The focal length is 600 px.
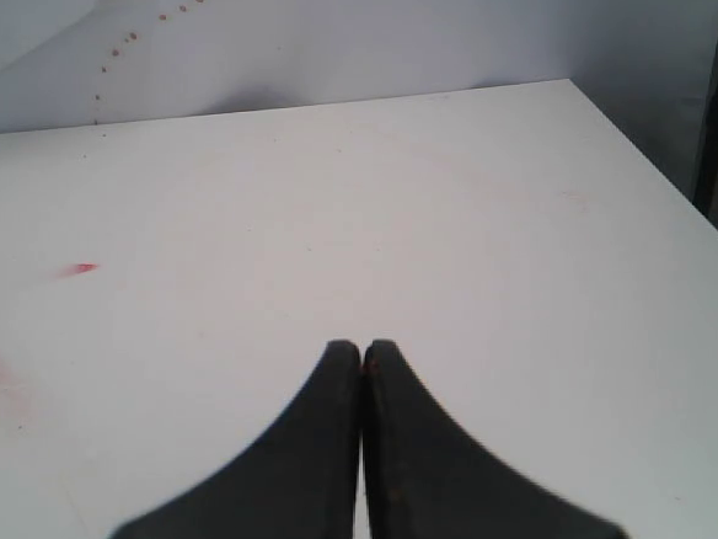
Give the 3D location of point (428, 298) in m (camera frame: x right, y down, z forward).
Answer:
(0.047, 0.019, 0.410)

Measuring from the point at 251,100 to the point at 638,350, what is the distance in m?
0.52

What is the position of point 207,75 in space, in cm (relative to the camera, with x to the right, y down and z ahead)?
(-17.4, -22.2, 68.8)

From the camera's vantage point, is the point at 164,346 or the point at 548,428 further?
the point at 164,346

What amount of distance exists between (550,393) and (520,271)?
0.11m

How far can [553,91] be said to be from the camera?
0.69 meters

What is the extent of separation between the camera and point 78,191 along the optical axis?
575mm

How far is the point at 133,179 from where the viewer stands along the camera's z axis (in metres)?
0.59

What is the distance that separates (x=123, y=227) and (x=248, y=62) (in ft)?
0.89

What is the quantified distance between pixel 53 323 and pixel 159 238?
4.31 inches

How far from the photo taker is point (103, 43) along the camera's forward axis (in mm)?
654

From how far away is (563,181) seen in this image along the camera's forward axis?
52.3 centimetres

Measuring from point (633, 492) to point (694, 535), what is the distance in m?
0.03

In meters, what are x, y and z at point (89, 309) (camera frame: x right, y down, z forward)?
(-0.190, 0.028, 0.428)

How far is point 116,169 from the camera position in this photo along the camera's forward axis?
609 millimetres

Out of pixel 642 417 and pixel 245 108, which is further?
pixel 245 108

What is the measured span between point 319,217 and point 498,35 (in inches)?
13.30

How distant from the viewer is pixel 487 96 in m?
0.69

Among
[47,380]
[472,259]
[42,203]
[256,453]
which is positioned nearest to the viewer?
[256,453]

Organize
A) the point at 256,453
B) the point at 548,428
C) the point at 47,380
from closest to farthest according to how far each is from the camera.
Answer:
the point at 256,453
the point at 548,428
the point at 47,380

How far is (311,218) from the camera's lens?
19.82 inches

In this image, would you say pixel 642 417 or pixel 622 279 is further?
pixel 622 279

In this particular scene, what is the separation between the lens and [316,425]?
3.31 inches
